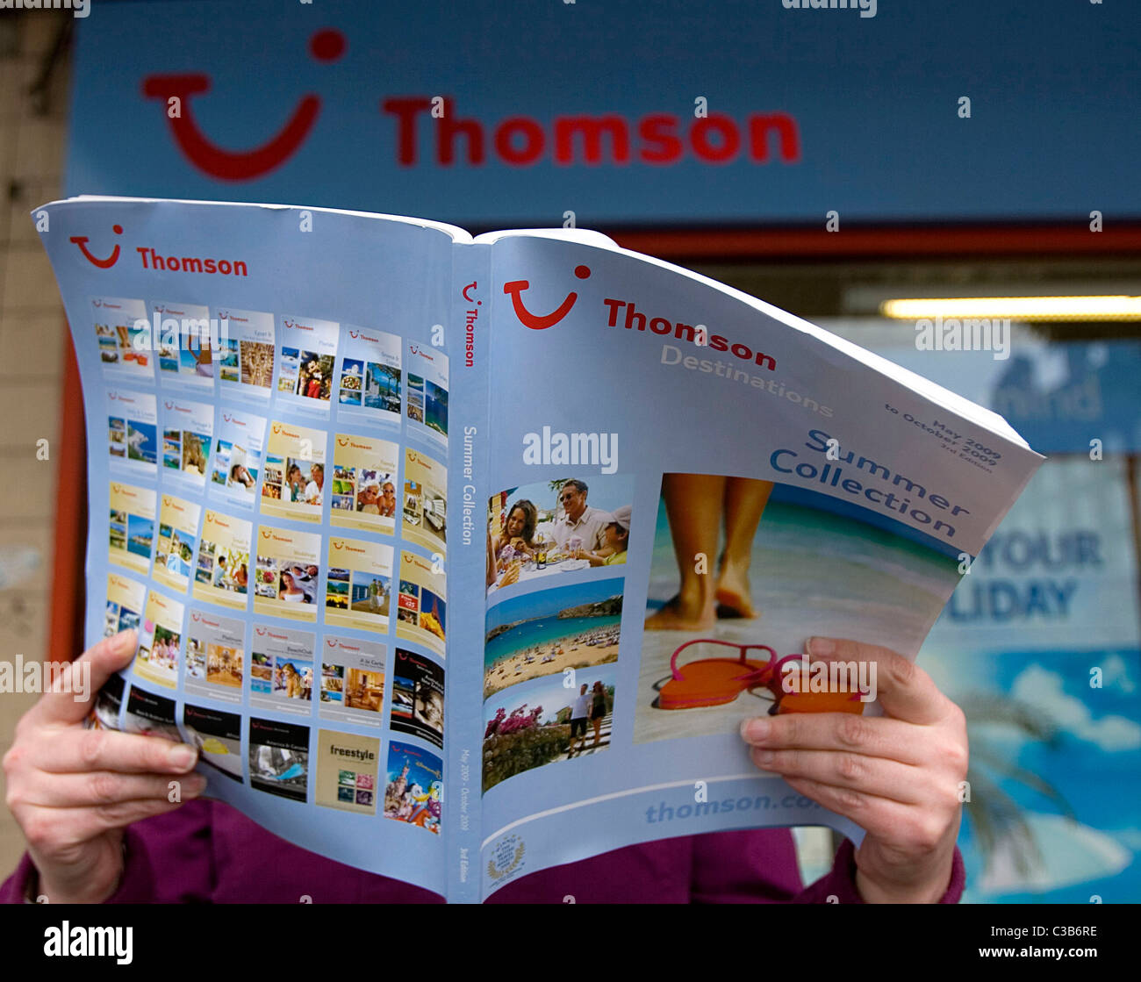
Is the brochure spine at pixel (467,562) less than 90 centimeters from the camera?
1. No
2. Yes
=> 2.
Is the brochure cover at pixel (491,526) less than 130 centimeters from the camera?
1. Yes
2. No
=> 1.
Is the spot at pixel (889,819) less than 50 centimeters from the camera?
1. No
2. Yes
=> 1.
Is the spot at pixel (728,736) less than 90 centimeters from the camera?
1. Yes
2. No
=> 1.
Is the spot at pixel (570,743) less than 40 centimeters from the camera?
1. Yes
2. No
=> 2.
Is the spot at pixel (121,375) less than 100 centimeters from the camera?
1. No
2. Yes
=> 2.
